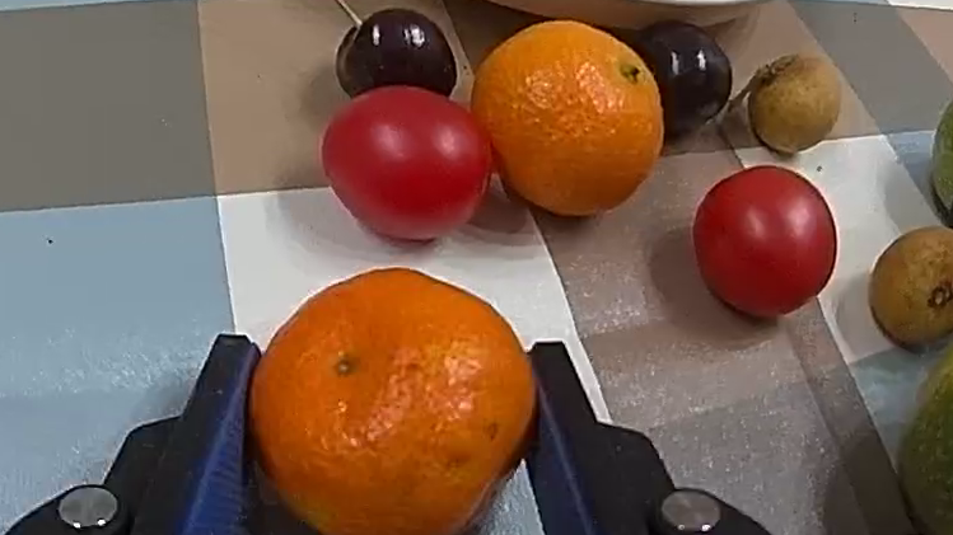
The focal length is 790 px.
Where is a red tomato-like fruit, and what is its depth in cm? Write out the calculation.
Location: (406, 155)
Endpoints: (364, 94), (453, 228)
Size in pixels = √((453 − 364)² + (228 − 94)²) = 161 px
True size ≈ 4.1 cm
Depth = focal length × true size / size in pixels = 790 × 4.1 / 161 = 20.1 cm
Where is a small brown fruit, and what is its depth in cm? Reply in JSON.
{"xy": [929, 275], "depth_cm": 19.8}
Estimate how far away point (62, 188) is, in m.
0.208
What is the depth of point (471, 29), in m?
0.281
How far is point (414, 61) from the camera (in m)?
0.225
